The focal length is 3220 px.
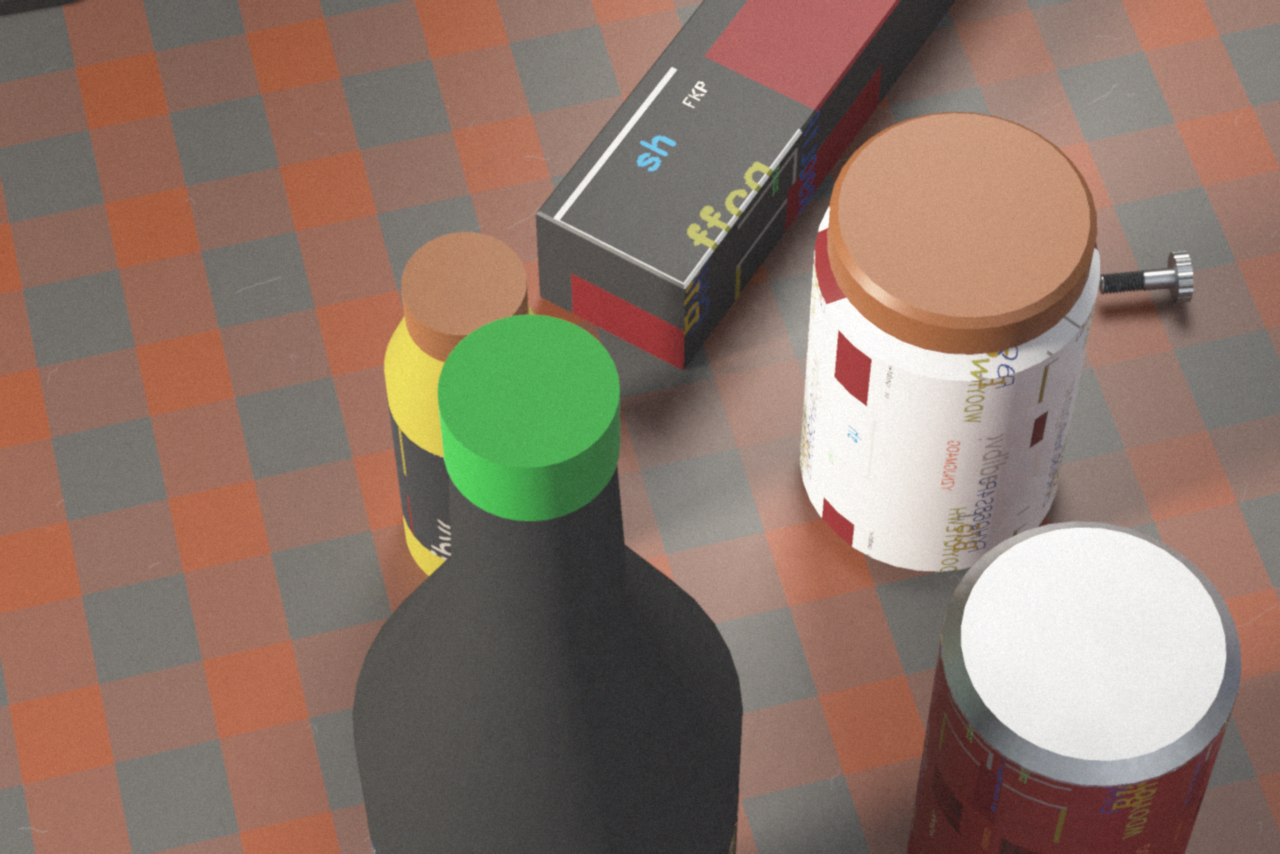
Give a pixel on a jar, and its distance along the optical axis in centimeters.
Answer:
(946, 338), 76.3 centimeters

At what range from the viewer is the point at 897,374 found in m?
0.777

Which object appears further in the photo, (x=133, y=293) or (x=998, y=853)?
(x=133, y=293)

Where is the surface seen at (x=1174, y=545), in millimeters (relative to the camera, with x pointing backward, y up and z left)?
(-861, -32, -143)

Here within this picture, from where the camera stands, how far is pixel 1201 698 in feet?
2.297

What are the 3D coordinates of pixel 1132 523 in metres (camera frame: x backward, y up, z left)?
(-0.865, -0.026, -0.132)

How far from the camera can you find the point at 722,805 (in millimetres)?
624

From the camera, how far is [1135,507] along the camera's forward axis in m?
0.868

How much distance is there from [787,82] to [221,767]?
24.4 cm

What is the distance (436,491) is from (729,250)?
117 mm

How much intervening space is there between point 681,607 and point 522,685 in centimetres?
4.5

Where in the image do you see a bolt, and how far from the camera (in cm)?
(1155, 279), 89.6 cm

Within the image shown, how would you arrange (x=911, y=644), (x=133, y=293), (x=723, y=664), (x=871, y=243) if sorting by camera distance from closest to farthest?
(x=723, y=664) → (x=871, y=243) → (x=911, y=644) → (x=133, y=293)

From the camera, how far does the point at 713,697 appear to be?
24.17 inches

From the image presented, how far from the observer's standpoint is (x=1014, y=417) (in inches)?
31.17

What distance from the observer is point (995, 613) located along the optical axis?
0.711 m

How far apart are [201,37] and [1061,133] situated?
0.255 metres

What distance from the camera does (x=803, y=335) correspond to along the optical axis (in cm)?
89.8

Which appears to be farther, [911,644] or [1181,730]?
[911,644]
